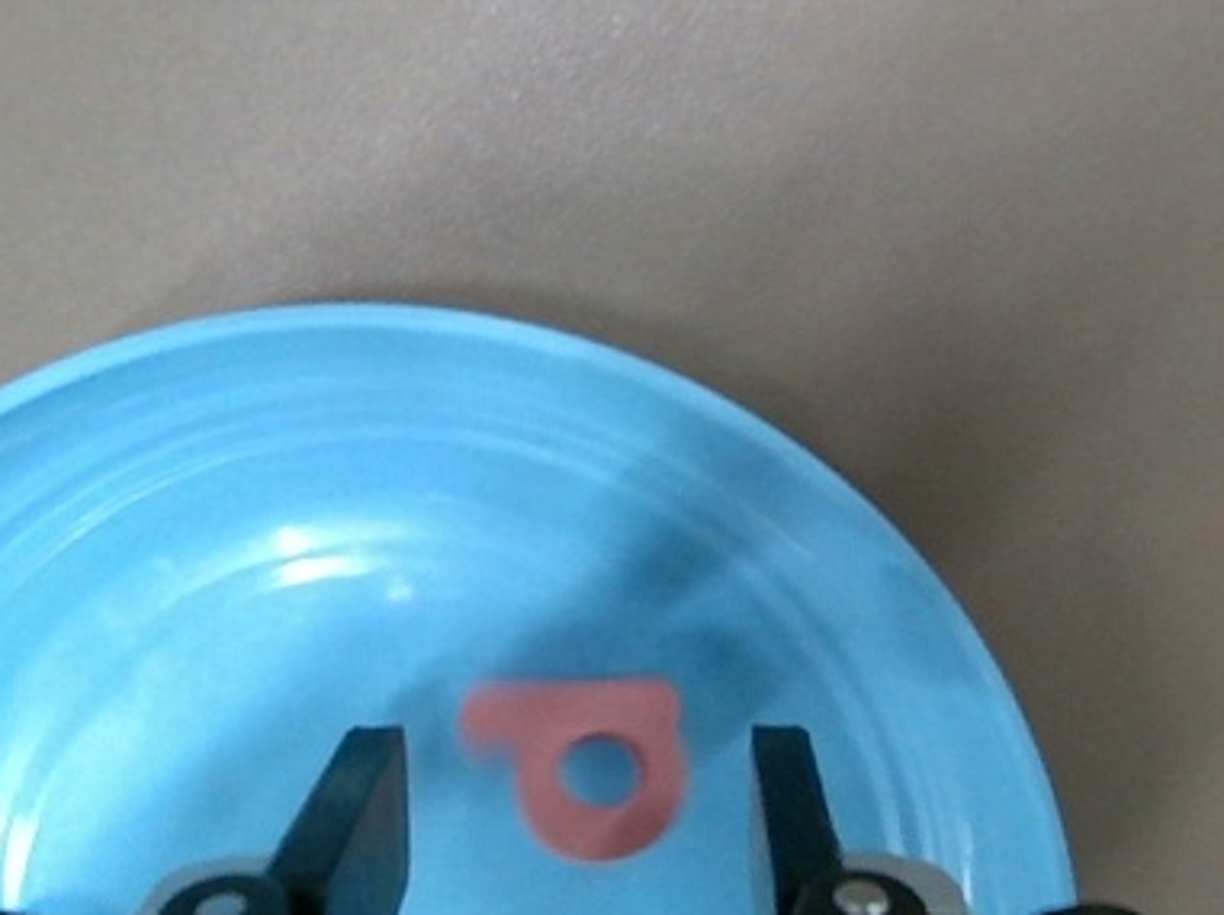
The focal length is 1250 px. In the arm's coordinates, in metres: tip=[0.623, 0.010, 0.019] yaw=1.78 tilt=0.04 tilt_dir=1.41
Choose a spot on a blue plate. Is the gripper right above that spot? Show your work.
Blue plate: at (59, 662)
Spot straight below the gripper: (577, 737)
Offset right in the image ≈ -0.075 m
Offset up in the image ≈ 0.012 m
Image right, in the arm's axes = (cos(yaw), sin(yaw)) = (cos(1.78), sin(1.78)) = (-0.208, 0.978)
Image up, in the arm's axes = (-sin(yaw), cos(yaw)) = (-0.978, -0.208)
Move = offset right × image right + offset up × image up = -0.075 × (-0.208, 0.978) + 0.012 × (-0.978, -0.208) = (0.004, -0.076) m
Target = tip + move = (0.623, 0.010) + (0.004, -0.076) = (0.627, -0.066) m
Distance to move = √(0.004² + (-0.076)²) = 0.076 m
Lined up (within 0.02 m)? 0.076 ≥ 0.02, so no
